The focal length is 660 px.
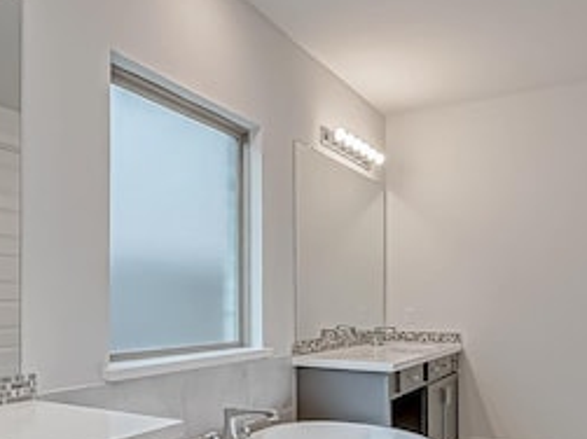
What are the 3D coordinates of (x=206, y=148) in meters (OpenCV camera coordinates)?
(-0.42, -0.32, 3.09)

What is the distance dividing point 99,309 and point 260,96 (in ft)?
5.27

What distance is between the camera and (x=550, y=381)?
180 inches

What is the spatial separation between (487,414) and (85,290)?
11.4ft

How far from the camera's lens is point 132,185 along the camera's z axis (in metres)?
2.57

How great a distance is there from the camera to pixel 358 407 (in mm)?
3338

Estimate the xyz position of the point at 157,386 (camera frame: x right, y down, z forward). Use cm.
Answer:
(-50, 62, 234)

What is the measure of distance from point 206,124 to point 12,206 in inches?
54.6

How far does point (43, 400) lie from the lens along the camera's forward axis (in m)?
1.83

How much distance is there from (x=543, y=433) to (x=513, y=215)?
145cm

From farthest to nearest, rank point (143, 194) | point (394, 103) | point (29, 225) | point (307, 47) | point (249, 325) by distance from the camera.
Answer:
point (394, 103) > point (307, 47) > point (249, 325) > point (143, 194) > point (29, 225)

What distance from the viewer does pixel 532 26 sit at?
380 cm

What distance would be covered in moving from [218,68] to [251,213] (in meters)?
0.70

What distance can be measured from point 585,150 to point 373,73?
4.76 ft

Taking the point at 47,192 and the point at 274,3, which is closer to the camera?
the point at 47,192

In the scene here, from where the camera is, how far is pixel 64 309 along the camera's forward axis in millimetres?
1951

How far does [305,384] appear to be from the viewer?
11.3 ft

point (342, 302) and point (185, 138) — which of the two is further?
point (342, 302)

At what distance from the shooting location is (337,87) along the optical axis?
4342 mm

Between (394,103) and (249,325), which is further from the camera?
(394,103)

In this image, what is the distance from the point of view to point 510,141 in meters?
4.85

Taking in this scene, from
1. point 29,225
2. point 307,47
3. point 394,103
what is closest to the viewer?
point 29,225

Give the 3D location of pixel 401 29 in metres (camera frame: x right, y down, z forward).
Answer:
(0.52, -0.97, 3.73)
